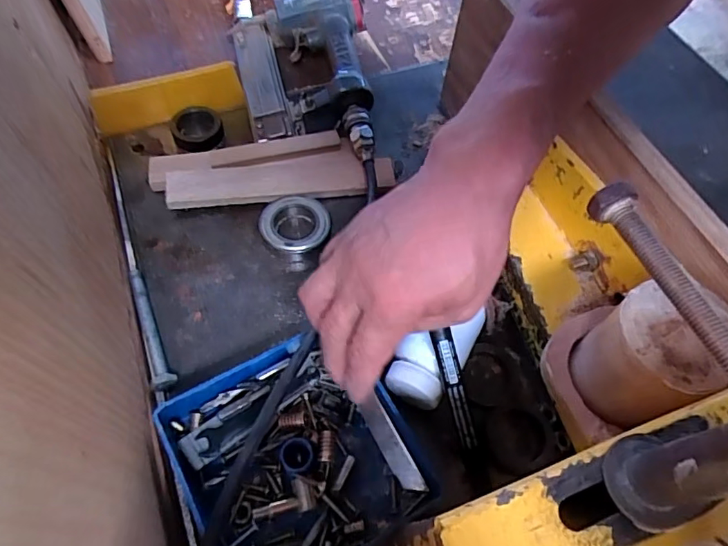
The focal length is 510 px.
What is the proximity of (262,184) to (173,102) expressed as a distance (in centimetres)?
12.6

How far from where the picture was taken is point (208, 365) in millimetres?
374

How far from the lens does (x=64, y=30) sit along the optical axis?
0.477 meters

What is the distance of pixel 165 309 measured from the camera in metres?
0.393

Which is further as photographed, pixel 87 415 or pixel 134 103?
pixel 134 103

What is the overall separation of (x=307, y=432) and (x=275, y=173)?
0.751 ft

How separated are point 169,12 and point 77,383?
1.569ft

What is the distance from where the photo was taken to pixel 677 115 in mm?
541

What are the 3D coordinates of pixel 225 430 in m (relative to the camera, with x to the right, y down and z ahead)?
(-0.093, 0.106, 0.338)

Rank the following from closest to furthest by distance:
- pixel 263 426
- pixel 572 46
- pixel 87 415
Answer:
1. pixel 87 415
2. pixel 572 46
3. pixel 263 426

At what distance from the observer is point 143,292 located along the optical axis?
394 millimetres

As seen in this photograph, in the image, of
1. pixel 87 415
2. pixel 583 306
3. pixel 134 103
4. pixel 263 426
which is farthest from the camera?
pixel 134 103

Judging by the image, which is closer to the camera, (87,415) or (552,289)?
(87,415)

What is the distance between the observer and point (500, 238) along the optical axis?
27.7cm

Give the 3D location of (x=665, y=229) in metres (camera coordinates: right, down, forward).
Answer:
(0.185, -0.026, 0.310)

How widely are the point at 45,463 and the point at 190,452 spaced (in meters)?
0.155

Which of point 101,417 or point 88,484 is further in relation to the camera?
point 101,417

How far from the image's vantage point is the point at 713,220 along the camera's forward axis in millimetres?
292

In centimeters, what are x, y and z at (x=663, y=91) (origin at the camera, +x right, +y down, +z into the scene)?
(33.2, -20.1, 56.1)

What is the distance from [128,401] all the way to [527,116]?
0.282m

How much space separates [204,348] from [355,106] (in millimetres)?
254

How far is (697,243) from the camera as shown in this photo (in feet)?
0.964

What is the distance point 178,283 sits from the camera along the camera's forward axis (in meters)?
0.406
